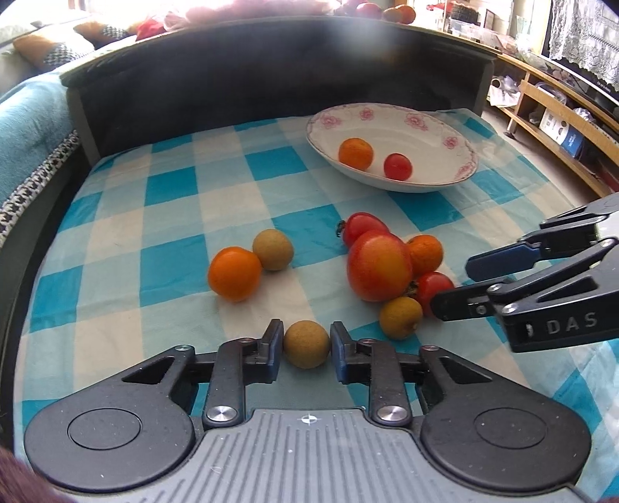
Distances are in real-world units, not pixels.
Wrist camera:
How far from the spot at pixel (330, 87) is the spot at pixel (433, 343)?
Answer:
approx 32.5 centimetres
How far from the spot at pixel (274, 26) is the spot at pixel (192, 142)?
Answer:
approx 17.1 centimetres
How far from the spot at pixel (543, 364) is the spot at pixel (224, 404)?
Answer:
approx 20.4 centimetres
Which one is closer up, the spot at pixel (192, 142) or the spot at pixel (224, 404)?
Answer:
The spot at pixel (224, 404) is nearer.
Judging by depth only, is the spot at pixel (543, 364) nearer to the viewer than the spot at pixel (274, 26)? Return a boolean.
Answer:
true
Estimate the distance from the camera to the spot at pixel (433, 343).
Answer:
That's 16.2 centimetres.
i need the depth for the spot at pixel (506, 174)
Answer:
I'd say 28.0 centimetres.
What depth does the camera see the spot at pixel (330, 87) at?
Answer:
About 32.5 centimetres from the camera.
